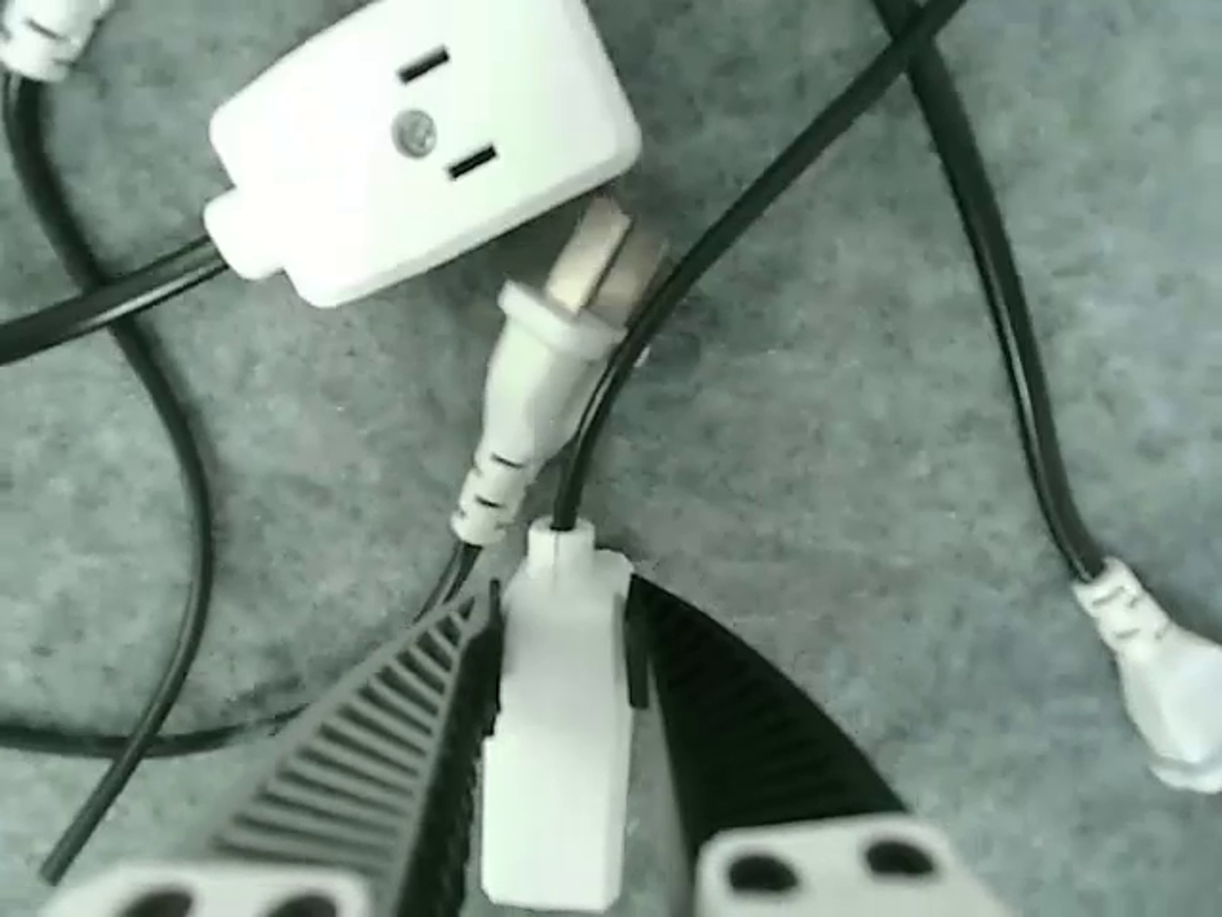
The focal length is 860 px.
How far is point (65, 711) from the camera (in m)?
0.149
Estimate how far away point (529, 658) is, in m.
0.120
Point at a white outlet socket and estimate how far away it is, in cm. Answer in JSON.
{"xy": [422, 144], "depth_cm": 10.7}
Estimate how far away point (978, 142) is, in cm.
13.1
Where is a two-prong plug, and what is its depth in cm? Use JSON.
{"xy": [539, 373], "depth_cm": 11.9}
